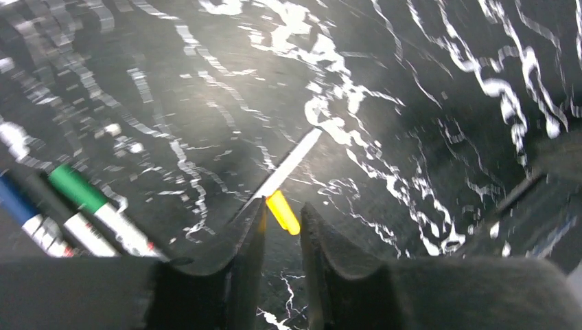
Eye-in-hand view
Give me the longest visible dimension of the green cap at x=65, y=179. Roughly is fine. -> 4 cm
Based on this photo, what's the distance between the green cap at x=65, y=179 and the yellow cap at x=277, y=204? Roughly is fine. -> 16 cm
